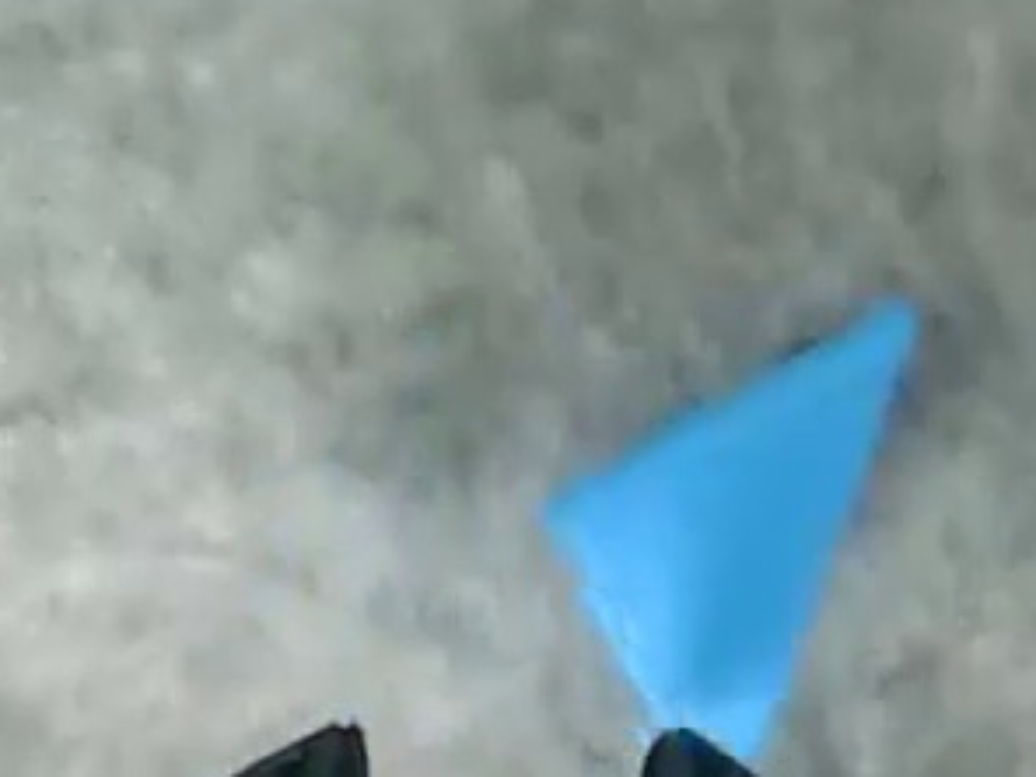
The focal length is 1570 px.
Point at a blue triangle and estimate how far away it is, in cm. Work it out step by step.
Location: (701, 540)
Opposite edges: (626, 458), (839, 537)
Size in pixels = sqrt((839 - 626)^2 + (537 - 458)^2) = 227 px
Physical size: about 2.0 cm
Depth = focal length * physical size / size in pixels = 1570 * 2.0 / 227 = 13.8 cm
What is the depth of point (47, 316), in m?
0.14
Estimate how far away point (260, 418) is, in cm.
14.4
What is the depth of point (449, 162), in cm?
13.6
